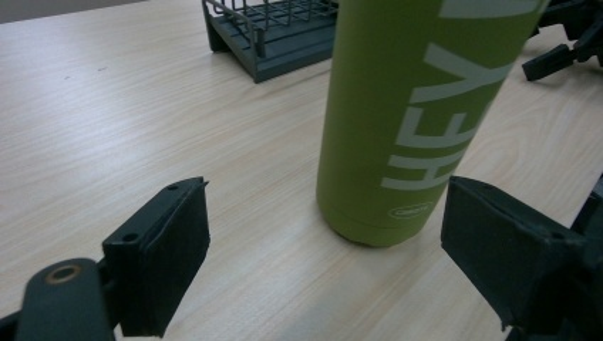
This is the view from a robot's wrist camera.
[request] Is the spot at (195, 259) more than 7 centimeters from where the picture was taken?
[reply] Yes
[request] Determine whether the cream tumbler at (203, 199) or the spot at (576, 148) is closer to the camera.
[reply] Cream tumbler not found
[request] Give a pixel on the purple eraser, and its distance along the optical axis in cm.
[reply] Not in frame
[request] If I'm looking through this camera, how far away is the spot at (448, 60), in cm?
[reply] 9.8
